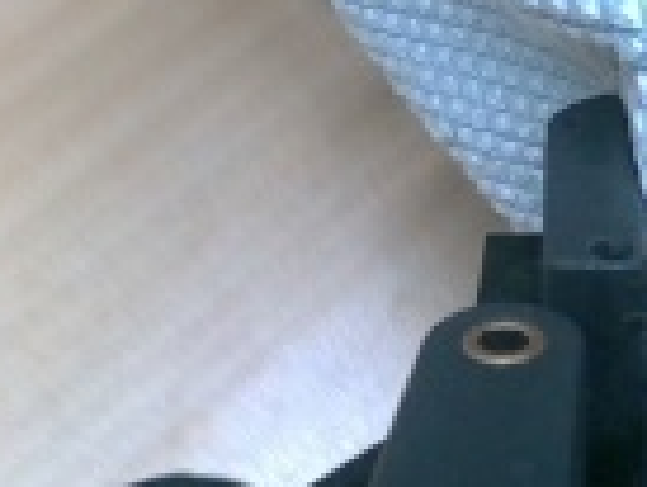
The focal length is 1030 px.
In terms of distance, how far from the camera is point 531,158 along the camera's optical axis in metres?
0.12

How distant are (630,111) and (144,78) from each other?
0.410 feet

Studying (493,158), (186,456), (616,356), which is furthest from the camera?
(186,456)

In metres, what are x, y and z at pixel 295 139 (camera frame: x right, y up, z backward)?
(-0.005, 0.019, -0.189)

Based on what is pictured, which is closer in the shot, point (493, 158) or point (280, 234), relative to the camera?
point (493, 158)

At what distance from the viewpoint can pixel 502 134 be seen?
121 mm

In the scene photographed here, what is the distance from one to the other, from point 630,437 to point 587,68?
0.127 feet

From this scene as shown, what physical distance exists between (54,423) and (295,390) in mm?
37

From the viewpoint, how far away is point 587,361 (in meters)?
0.07

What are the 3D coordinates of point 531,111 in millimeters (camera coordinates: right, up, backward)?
(24, 15, -116)

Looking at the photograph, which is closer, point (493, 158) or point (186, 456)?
point (493, 158)

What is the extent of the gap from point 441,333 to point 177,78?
0.436 feet

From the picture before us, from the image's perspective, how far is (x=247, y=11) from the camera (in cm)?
20.1

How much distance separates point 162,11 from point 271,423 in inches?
3.24

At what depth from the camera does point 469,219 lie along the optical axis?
17.9cm

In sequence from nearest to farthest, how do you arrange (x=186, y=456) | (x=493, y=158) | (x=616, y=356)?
1. (x=616, y=356)
2. (x=493, y=158)
3. (x=186, y=456)

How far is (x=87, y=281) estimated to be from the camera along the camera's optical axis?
18.3 centimetres

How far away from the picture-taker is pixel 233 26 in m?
0.20

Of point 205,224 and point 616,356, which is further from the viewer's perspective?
point 205,224

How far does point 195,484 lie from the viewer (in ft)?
0.23

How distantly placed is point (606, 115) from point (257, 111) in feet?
0.34

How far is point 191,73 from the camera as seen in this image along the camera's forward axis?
197 mm

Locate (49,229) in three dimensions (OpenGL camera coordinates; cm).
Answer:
(-4.5, 0.3, -18.8)
